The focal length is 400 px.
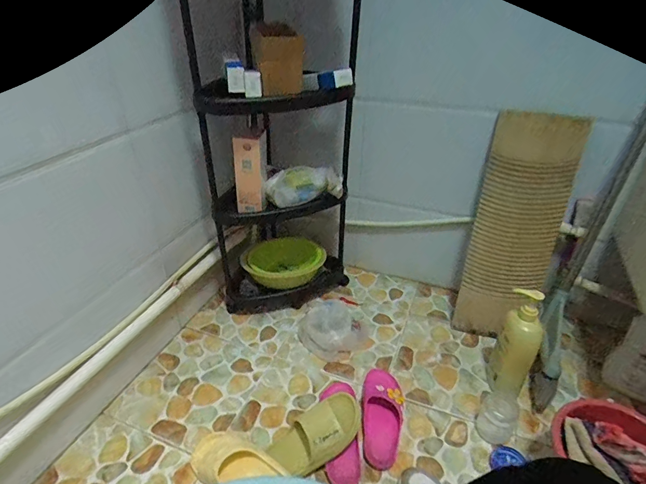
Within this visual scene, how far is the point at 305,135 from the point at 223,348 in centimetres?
61.9

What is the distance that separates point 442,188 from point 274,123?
490mm

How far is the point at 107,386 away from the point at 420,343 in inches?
32.17

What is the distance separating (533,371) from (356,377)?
0.41m

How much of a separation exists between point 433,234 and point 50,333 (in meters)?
1.01

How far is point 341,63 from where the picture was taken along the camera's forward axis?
34.03 inches

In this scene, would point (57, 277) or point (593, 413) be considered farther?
point (57, 277)

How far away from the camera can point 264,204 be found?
3.434 feet

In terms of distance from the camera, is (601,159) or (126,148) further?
(126,148)

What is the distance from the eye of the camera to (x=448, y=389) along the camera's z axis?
969 mm

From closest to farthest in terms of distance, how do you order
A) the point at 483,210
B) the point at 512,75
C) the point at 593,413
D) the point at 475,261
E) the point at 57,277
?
the point at 512,75
the point at 593,413
the point at 57,277
the point at 483,210
the point at 475,261

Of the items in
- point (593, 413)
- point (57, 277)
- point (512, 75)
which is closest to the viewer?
point (512, 75)

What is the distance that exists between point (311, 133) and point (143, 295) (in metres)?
0.60

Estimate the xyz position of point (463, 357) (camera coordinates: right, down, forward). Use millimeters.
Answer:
(367, 300, 1040)

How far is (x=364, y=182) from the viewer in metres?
1.20

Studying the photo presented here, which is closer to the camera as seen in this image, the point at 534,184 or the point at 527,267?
the point at 534,184

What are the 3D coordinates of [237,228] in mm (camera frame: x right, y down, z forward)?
(-223, -34, 1035)

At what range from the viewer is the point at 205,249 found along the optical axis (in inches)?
44.13

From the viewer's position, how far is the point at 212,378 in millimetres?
1004

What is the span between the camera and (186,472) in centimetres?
82.9

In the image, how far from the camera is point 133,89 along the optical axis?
32.89 inches

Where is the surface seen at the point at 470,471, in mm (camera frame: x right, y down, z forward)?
(298, 463, 804)

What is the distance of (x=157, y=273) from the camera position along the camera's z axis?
101.8 cm
